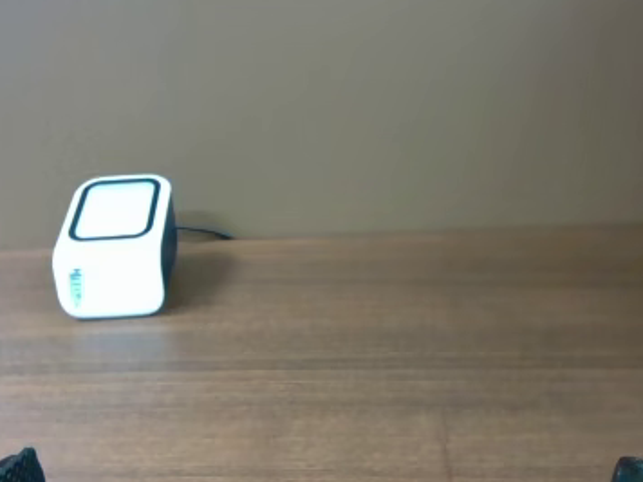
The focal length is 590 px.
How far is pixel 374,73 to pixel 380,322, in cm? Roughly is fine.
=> 24 cm
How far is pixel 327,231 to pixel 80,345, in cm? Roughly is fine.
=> 28 cm
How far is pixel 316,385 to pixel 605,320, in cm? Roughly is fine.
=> 24 cm
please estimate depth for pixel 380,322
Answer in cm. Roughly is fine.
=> 47 cm
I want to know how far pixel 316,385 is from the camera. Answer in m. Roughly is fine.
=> 0.40 m
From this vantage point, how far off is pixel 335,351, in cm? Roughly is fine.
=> 44 cm
